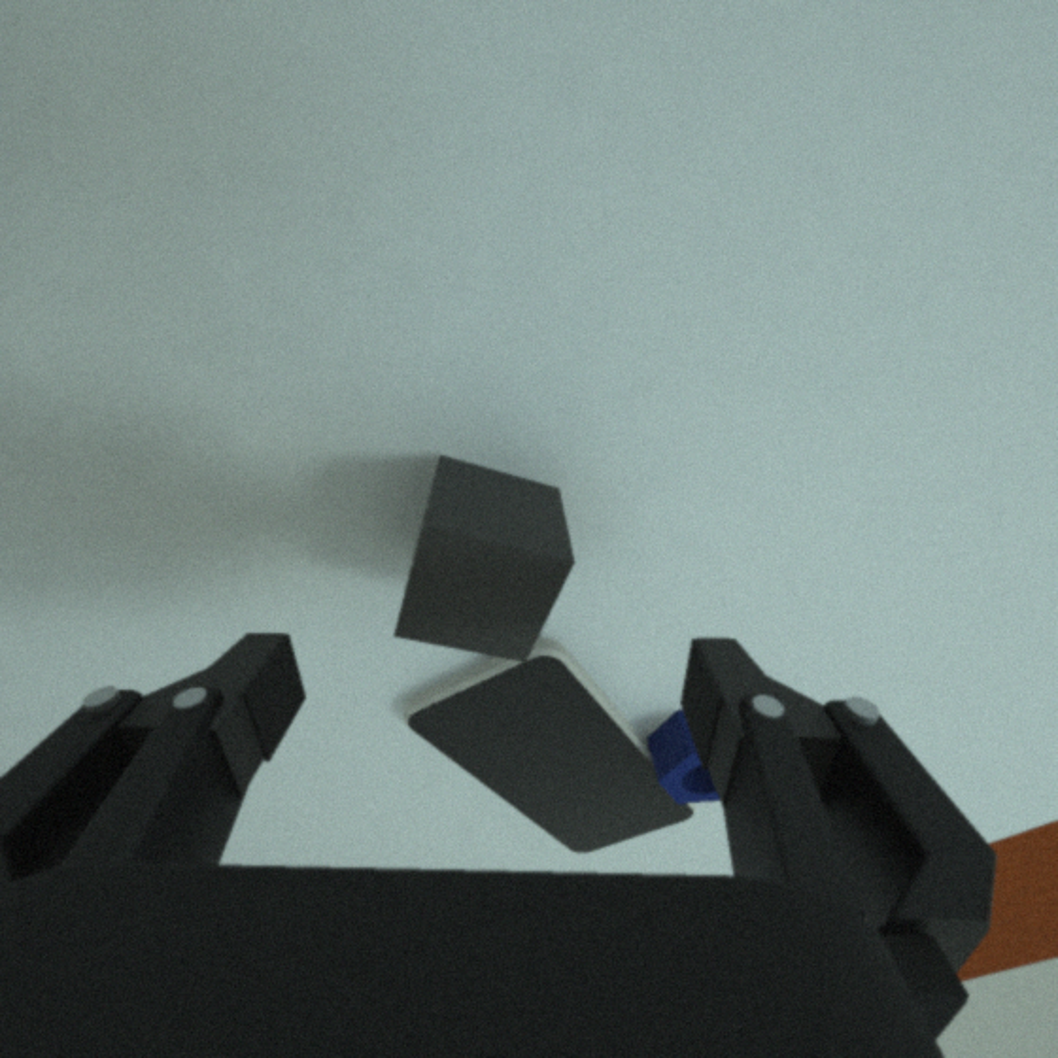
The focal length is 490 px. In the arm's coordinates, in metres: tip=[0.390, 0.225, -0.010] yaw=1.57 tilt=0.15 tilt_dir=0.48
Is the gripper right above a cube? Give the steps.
Cube: pixel (486, 562)
Where the gripper would land: (491, 599)
Offset right in the image ≈ -0.001 m
Offset up in the image ≈ 0.012 m
Image right, in the arm's axes = (cos(yaw), sin(yaw)) = (cos(1.57), sin(1.57)) = (0.001, 1.000)
Image up, in the arm's axes = (-sin(yaw), cos(yaw)) = (-1.000, 0.001)
Move = offset right × image right + offset up × image up = -0.001 × (0.001, 1.000) + 0.012 × (-1.000, 0.001) = (-0.012, -0.001) m
Goal = tip + move = (0.390, 0.225) + (-0.012, -0.001) = (0.378, 0.224) m
Length of the move = √((-0.012)² + (-0.001)²) = 0.012 m
Lined up (within 0.02 m)? 0.012 < 0.02, so yes
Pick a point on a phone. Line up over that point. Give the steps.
Phone: pixel (548, 747)
Where the gripper would land: (491, 599)
Offset right in the image ≈ 0.019 m
Offset up in the image ≈ -0.110 m
Image right, in the arm's axes = (cos(yaw), sin(yaw)) = (cos(1.57), sin(1.57)) = (0.001, 1.000)
Image up, in the arm's axes = (-sin(yaw), cos(yaw)) = (-1.000, 0.001)
Move = offset right × image right + offset up × image up = 0.019 × (0.001, 1.000) + (-0.110) × (-1.000, 0.001) = (0.110, 0.019) m
Goal = tip + move = (0.390, 0.225) + (0.110, 0.019) = (0.500, 0.244) m
Length of the move = √(0.110² + 0.019²) = 0.112 m
Lined up before the move (within 0.02 m)? 0.112 ≥ 0.02, so no
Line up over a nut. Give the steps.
Nut: pixel (677, 760)
Where the gripper would land: (491, 599)
Offset right in the image ≈ 0.070 m
Offset up in the image ≈ -0.107 m
Image right, in the arm's axes = (cos(yaw), sin(yaw)) = (cos(1.57), sin(1.57)) = (0.001, 1.000)
Image up, in the arm's axes = (-sin(yaw), cos(yaw)) = (-1.000, 0.001)
Move = offset right × image right + offset up × image up = 0.070 × (0.001, 1.000) + (-0.107) × (-1.000, 0.001) = (0.107, 0.070) m
Goal = tip + move = (0.390, 0.225) + (0.107, 0.070) = (0.497, 0.295) m
Length of the move = √(0.107² + 0.070²) = 0.128 m
Lined up before the move (within 0.02 m)? 0.128 ≥ 0.02, so no
